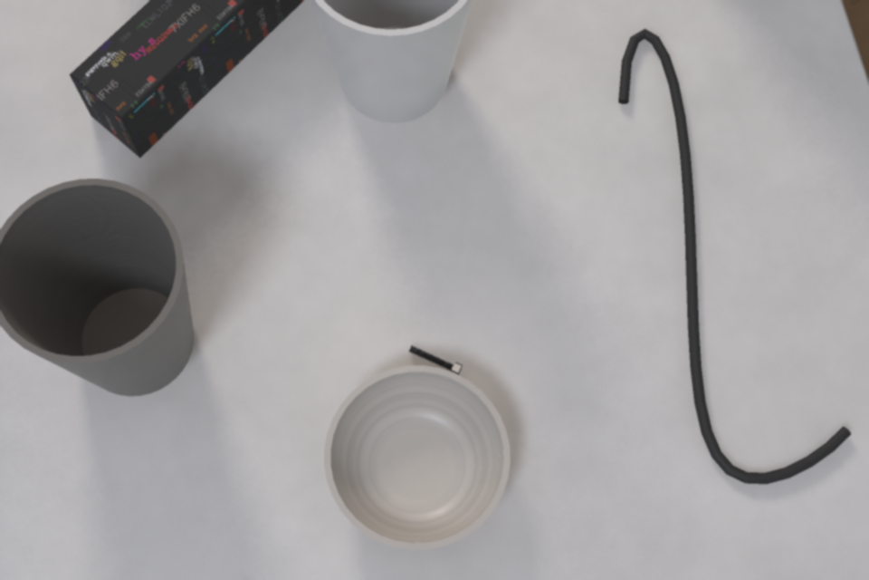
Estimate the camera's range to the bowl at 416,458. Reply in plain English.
The camera is 0.610 m from the bowl at 416,458.
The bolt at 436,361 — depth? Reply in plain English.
Its depth is about 0.625 m.
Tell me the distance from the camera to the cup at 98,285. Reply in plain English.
Its depth is about 0.619 m.
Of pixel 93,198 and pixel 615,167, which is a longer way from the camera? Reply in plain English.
Pixel 615,167 is further away.
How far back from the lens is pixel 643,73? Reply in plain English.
Approximately 0.682 m.
